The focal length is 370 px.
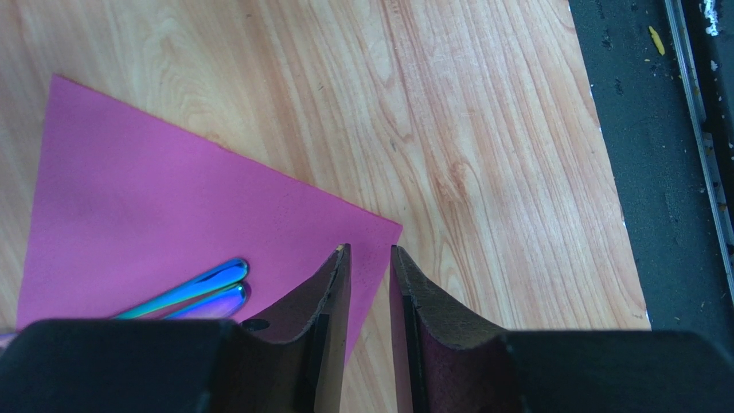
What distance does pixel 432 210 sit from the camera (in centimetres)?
16.5

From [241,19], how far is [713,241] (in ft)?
0.753

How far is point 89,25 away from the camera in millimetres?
185

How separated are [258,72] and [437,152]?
0.294ft

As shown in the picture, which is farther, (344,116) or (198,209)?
(198,209)

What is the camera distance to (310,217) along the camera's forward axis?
0.583 ft

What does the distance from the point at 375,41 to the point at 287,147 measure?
61 millimetres

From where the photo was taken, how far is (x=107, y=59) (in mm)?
187

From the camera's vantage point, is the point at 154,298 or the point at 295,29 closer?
the point at 295,29

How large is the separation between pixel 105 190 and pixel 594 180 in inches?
9.49

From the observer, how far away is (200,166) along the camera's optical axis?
186mm

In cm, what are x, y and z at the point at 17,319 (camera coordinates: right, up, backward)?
(-22.4, -6.9, -23.3)

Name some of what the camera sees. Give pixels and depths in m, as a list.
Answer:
- black rail [655,172]: 0.158 m
- magenta square [173,189]: 0.192 m

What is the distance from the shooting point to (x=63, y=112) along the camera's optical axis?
198 mm

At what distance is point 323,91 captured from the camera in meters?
0.166

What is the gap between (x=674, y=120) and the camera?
153mm

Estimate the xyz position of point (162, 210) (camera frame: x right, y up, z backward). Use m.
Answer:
(-0.111, 0.000, -0.195)
